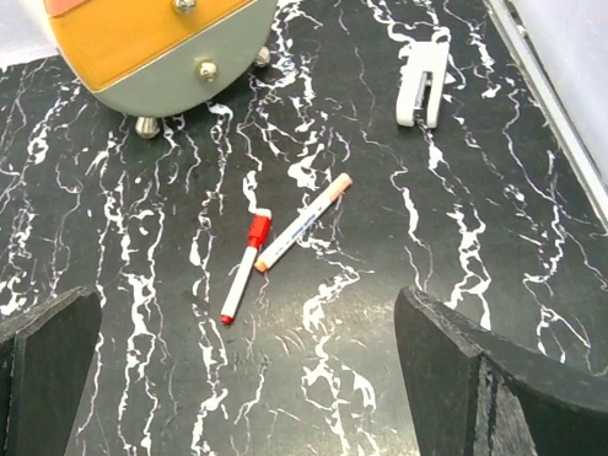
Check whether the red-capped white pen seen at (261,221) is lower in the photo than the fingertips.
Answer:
no
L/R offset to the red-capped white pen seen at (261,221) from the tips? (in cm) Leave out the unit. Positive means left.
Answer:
-0.2
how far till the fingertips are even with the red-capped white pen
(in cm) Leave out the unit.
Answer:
23.7
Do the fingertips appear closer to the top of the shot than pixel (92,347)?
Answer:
yes
